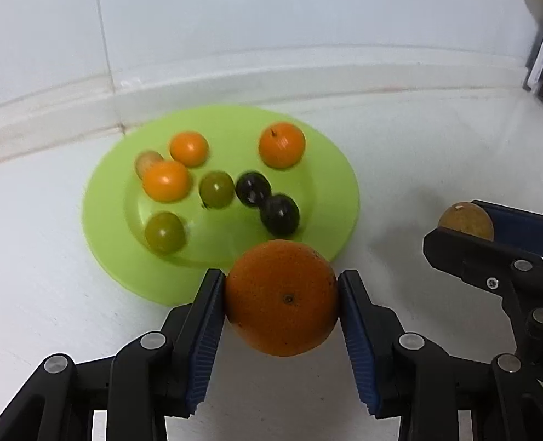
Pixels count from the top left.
Depth to the spot at pixel (62, 84), please.
Answer: About 283 millimeters
Need to know the nearer one: the spot at pixel (471, 280) or the spot at pixel (321, 36).
Answer: The spot at pixel (471, 280)
Would you say the spot at pixel (342, 197) sits under 100 millimeters away from the camera? Yes or no?
Answer: No
Please compute the straight-line distance between the spot at pixel (470, 358) and the spot at pixel (463, 66).
Answer: About 438 millimeters
Given the spot at pixel (470, 358) and the spot at pixel (463, 66), return the one farther from the camera.
Answer: The spot at pixel (463, 66)
